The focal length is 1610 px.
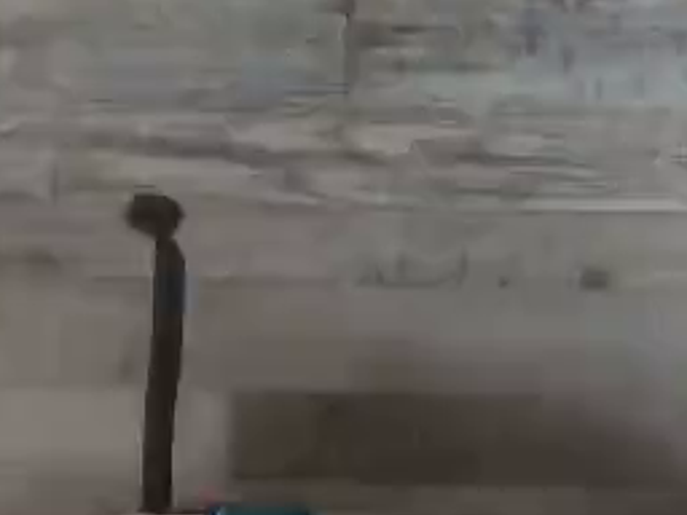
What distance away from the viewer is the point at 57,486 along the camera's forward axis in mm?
1000

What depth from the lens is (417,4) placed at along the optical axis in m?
0.991

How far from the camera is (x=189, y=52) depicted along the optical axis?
3.287ft

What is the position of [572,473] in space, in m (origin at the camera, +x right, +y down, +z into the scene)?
(0.139, 0.131, 0.973)

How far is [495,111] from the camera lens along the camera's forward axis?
3.230ft

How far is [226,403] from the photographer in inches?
39.08

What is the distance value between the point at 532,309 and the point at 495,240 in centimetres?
4.8

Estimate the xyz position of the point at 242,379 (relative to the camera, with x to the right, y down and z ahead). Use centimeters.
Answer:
(-6.2, 7.5, 99.2)

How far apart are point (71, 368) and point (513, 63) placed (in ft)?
1.081

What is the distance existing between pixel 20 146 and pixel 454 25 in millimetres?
277

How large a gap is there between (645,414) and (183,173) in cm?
31.8

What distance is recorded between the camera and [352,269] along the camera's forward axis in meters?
0.989

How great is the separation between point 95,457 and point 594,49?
39.4cm

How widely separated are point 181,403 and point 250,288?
0.083m

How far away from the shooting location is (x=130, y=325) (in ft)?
3.280

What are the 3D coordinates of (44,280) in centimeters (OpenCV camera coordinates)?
(-18.3, 1.4, 100.5)

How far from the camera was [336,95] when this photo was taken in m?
0.993

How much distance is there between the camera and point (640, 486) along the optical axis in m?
0.970
